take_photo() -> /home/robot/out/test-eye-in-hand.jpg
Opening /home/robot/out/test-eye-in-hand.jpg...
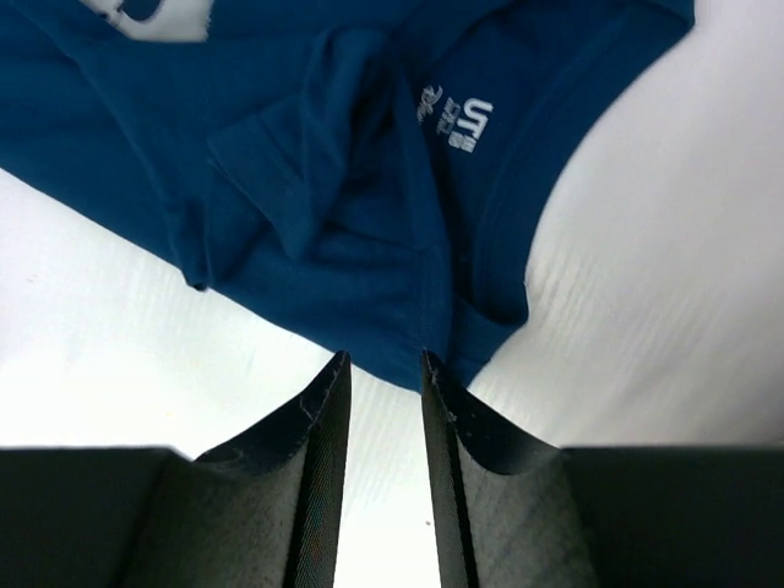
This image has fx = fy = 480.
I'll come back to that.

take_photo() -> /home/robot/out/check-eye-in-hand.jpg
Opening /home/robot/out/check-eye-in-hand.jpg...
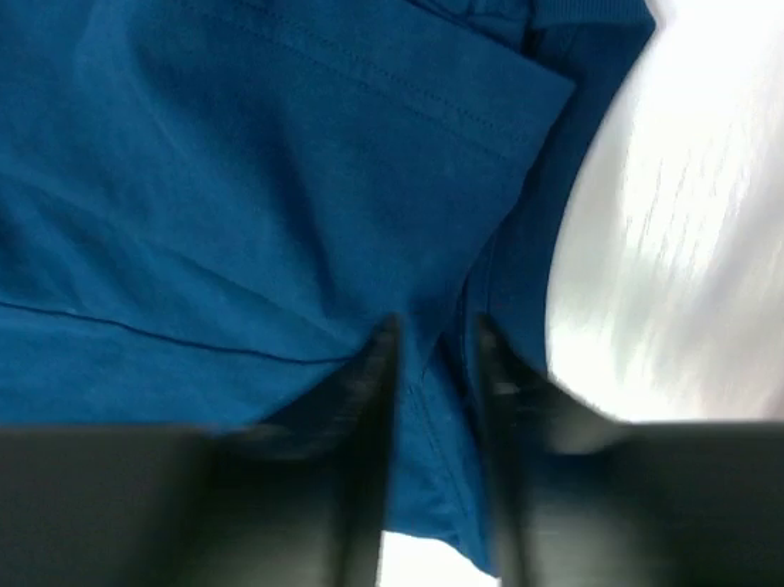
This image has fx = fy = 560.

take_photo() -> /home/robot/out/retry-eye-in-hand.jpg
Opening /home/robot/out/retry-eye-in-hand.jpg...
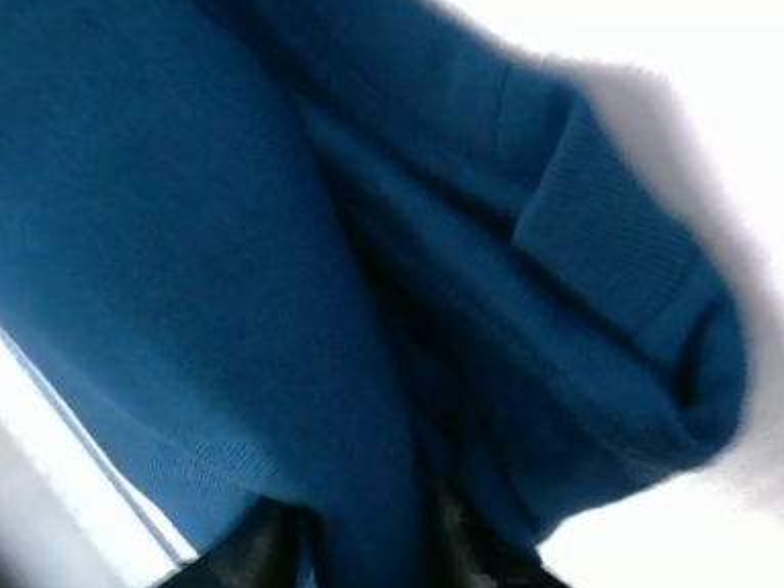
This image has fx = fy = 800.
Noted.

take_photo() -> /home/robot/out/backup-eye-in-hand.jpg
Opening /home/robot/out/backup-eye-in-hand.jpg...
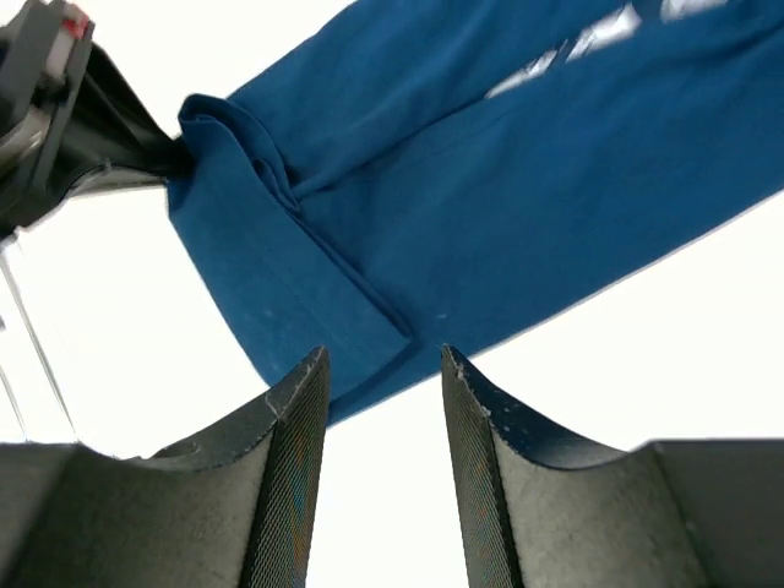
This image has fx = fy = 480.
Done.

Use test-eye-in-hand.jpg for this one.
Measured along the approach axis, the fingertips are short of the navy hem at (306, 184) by 8.3 cm.
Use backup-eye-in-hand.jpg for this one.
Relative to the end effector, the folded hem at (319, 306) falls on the left.
